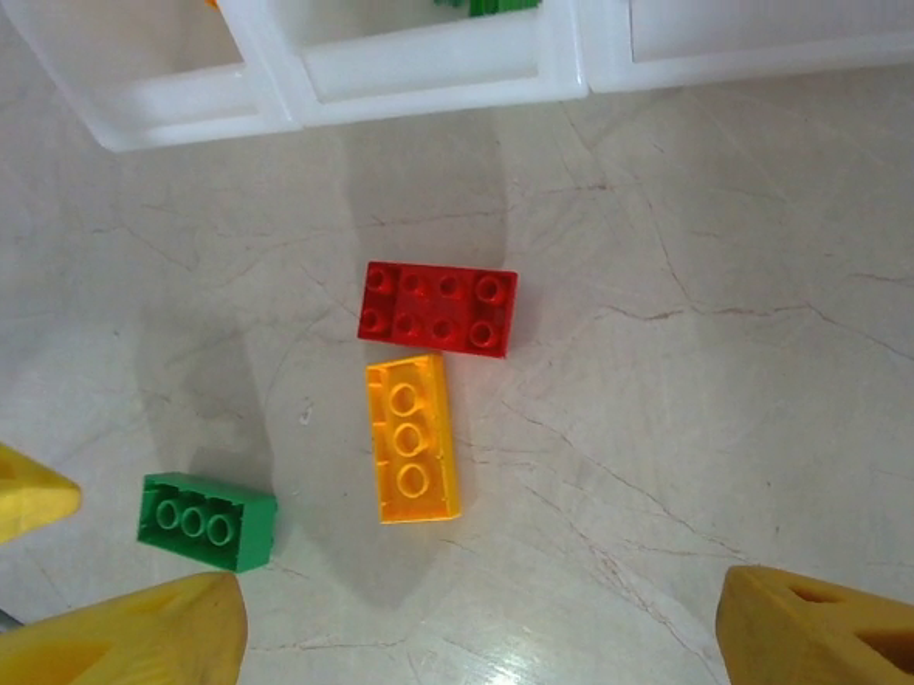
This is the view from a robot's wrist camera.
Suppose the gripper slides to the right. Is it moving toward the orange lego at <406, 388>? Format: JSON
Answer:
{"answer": false}
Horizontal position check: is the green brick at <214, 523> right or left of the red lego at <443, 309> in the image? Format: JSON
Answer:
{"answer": "left"}
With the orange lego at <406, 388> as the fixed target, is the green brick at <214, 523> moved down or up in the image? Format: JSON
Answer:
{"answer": "up"}
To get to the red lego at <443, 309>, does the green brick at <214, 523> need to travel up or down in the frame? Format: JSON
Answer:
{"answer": "up"}
